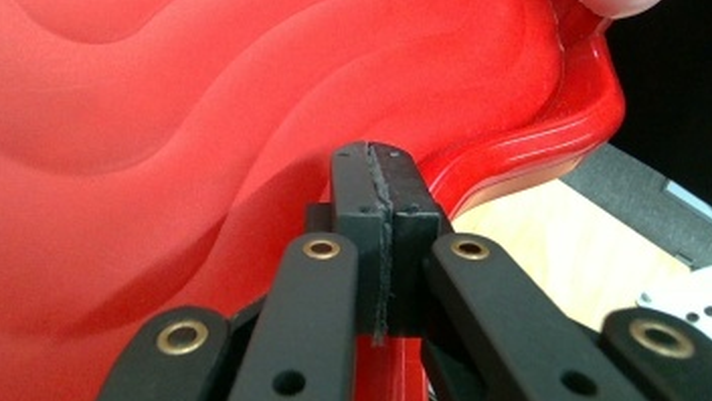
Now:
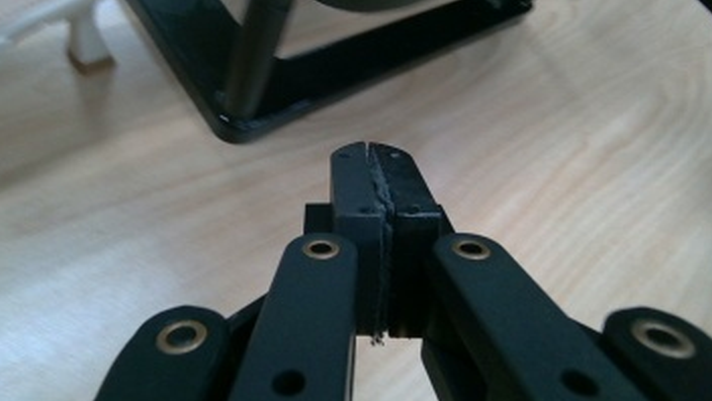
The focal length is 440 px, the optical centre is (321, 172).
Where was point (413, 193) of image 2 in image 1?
on the gripper
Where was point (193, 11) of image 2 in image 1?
out of view
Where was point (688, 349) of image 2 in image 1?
on the gripper
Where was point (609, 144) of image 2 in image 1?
hidden
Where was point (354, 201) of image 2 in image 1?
on the gripper
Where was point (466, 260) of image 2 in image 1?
on the gripper
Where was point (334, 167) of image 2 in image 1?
on the gripper
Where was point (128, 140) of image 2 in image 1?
out of view
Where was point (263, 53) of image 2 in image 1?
out of view
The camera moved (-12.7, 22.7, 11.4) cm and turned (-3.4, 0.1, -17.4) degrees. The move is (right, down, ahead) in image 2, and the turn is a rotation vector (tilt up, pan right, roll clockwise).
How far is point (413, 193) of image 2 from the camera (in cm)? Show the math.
Same point in image 1: it moves with the camera, so can't triangulate
Depth by eye ≈ 8.9 cm
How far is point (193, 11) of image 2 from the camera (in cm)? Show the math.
Same point in image 1: out of view, so can't triangulate
Depth by eye ≈ 21.3 cm
